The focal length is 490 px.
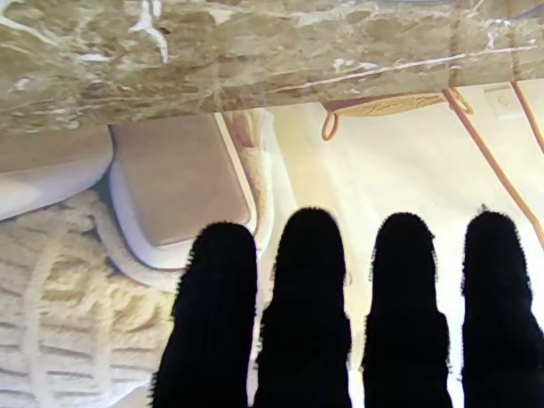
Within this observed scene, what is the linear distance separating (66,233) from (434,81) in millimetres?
350

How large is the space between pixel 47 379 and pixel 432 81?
1.349ft

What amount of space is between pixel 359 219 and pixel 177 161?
0.169 meters

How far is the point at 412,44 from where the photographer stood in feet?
1.234

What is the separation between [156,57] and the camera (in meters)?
0.330

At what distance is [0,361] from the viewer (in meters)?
0.386

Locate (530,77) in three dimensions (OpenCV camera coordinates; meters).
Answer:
(0.284, -0.142, 0.500)

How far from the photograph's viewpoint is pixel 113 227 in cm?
43.1

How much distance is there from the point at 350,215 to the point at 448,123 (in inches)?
6.29

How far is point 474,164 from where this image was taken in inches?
19.64

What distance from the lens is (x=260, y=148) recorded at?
458 millimetres

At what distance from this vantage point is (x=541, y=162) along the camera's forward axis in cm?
51.5

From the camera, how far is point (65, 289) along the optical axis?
39.8 cm

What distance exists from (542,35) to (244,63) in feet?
0.844

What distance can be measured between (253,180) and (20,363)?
222 millimetres

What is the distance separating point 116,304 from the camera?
395 mm

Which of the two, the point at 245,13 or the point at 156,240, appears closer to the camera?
the point at 245,13

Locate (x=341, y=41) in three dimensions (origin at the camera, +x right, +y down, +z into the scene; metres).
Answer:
(0.051, -0.115, 0.349)

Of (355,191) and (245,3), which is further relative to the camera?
(355,191)

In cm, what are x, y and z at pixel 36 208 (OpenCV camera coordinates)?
(-17.5, 0.5, 42.2)
